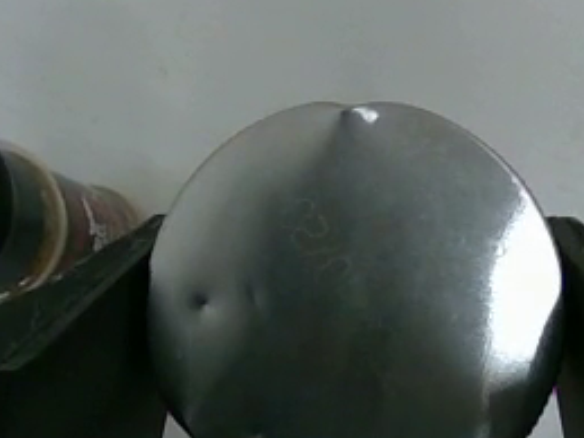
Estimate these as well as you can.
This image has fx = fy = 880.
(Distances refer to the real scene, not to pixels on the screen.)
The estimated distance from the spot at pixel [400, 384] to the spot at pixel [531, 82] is 7.4 in.
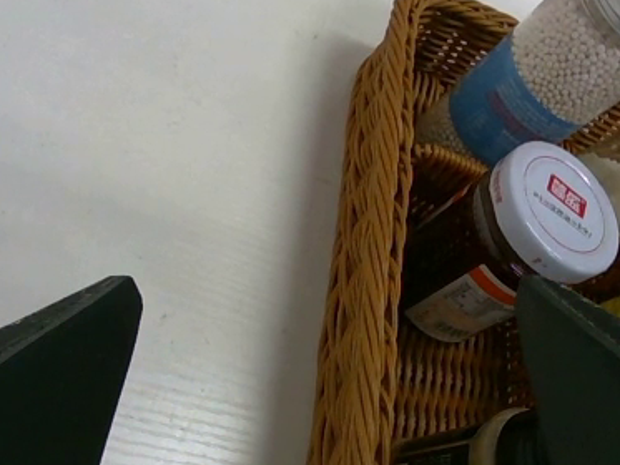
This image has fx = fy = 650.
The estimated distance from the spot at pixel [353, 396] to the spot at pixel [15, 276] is 5.5 in.
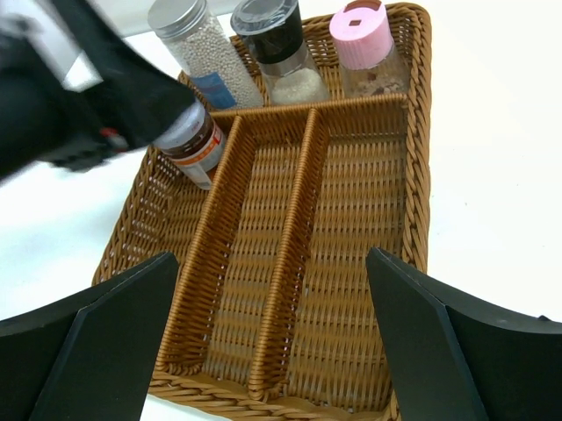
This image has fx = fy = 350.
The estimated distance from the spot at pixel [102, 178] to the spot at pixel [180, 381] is 13.7 in.
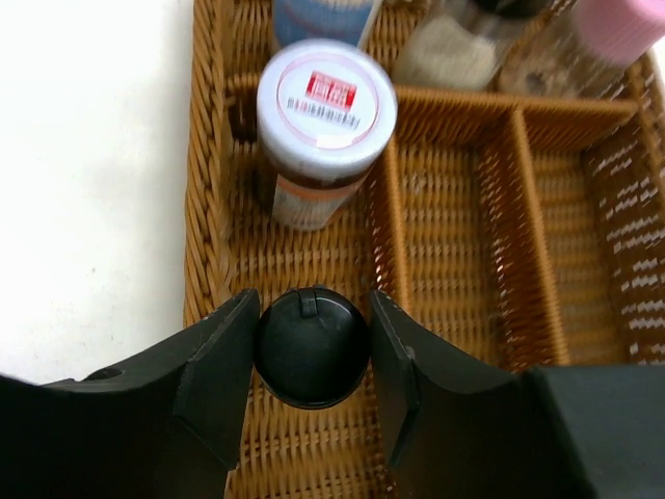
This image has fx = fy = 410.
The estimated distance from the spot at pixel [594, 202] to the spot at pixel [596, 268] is 1.9 in.
